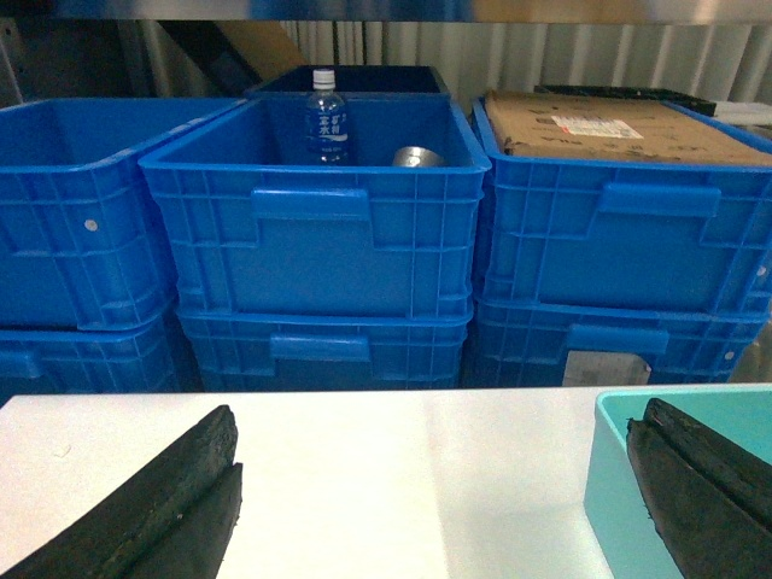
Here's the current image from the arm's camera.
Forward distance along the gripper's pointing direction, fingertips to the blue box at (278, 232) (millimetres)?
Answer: 352
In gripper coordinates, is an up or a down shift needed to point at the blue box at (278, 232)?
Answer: down
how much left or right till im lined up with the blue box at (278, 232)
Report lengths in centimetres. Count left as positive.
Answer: +11.7
